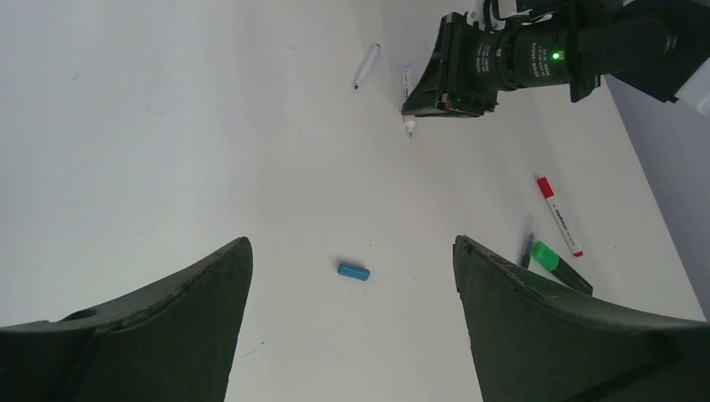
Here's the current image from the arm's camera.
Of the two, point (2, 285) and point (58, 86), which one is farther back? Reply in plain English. Point (58, 86) lies farther out.
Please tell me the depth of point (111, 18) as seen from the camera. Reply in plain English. The camera is 35.5 centimeters from point (111, 18).
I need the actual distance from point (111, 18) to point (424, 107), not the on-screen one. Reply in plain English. ~33.6 centimeters
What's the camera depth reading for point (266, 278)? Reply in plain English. Maybe 33.1 centimeters.
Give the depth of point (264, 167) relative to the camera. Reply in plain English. It's 36.7 centimeters away.
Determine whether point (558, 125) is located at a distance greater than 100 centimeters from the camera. No
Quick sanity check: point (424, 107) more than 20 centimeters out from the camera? Yes
